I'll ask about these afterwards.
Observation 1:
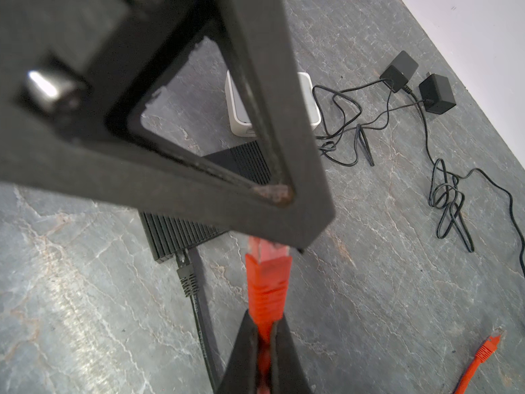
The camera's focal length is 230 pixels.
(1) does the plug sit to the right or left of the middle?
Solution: right
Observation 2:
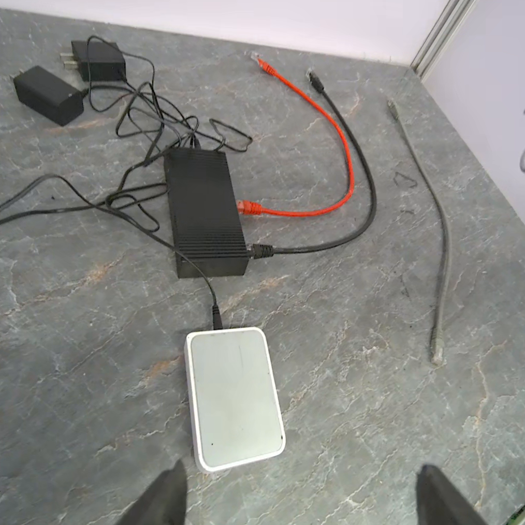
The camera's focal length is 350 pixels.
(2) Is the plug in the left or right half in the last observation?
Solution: left
